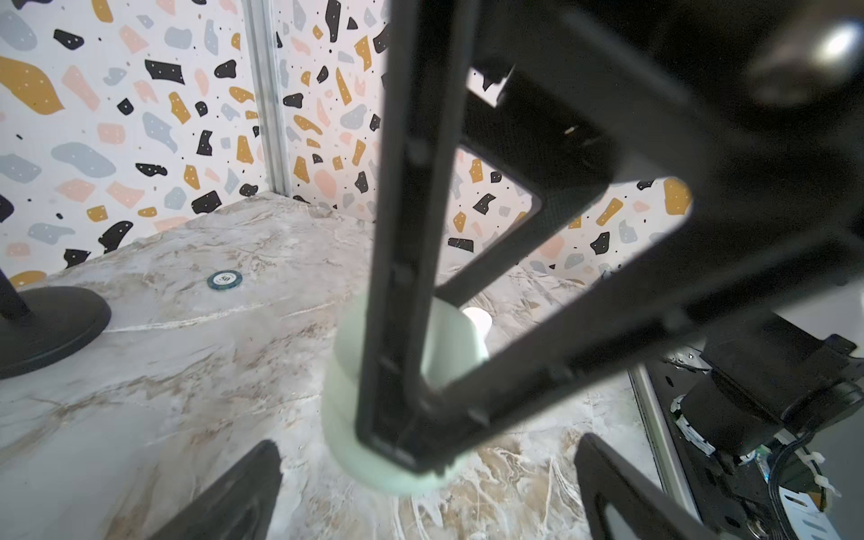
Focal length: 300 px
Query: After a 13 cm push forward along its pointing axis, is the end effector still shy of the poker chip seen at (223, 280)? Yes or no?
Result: Yes
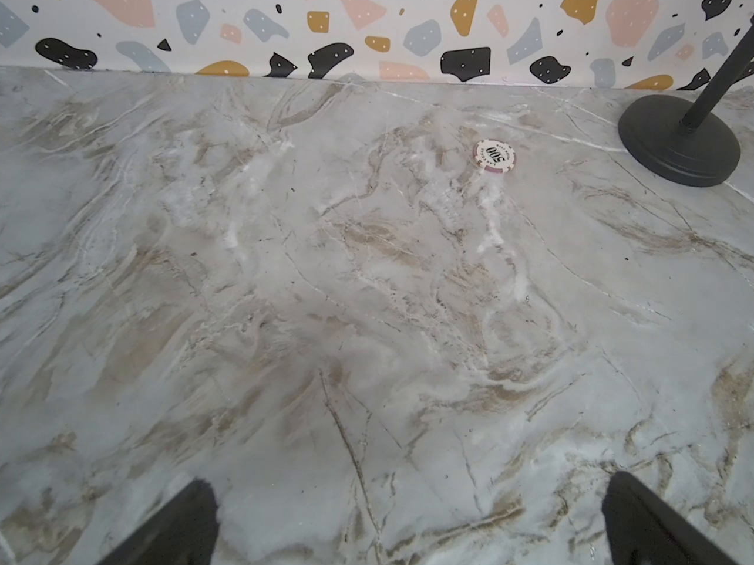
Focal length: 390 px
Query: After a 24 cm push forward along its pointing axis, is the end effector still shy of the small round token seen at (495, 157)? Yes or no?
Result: Yes
